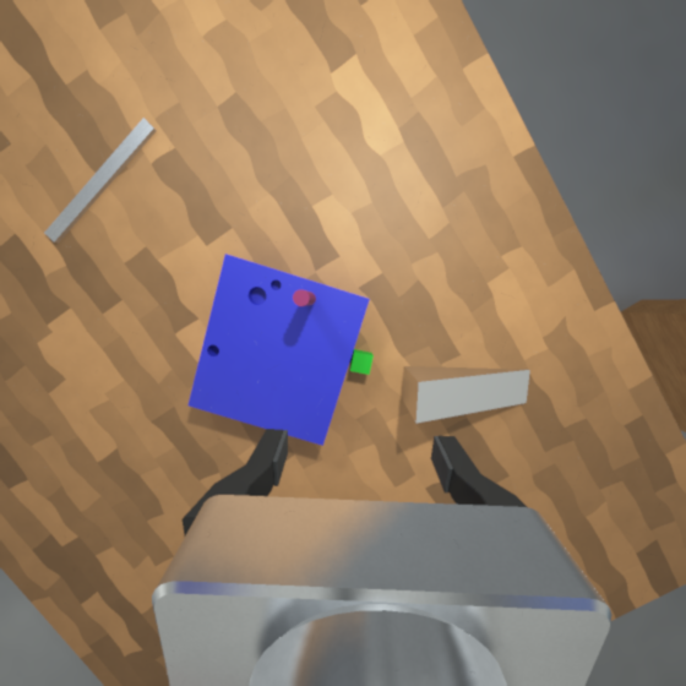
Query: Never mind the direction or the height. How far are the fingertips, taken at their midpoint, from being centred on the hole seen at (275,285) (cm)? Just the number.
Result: 13.1
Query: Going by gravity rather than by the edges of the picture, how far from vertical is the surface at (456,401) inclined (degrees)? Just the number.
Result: 64
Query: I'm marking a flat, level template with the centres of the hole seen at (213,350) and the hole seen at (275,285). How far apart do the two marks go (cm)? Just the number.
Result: 11.7
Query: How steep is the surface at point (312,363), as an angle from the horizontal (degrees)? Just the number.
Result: 0
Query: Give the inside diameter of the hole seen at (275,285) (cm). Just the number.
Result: 1.3
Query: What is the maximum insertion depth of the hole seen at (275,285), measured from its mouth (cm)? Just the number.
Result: 1.2
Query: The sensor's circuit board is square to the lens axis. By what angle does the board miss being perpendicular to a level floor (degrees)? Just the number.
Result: 82
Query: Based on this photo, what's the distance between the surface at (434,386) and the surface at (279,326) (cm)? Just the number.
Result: 20.3
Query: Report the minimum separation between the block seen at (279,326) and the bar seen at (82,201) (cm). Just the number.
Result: 18.7
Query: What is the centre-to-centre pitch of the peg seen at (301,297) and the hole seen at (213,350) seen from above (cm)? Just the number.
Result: 14.0
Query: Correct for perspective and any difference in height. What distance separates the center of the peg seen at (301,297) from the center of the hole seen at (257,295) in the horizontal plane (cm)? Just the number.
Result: 6.5
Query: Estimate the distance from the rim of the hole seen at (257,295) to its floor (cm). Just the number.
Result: 1.4
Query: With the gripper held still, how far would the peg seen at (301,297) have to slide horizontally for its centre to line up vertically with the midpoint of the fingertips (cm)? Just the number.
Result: 9.2
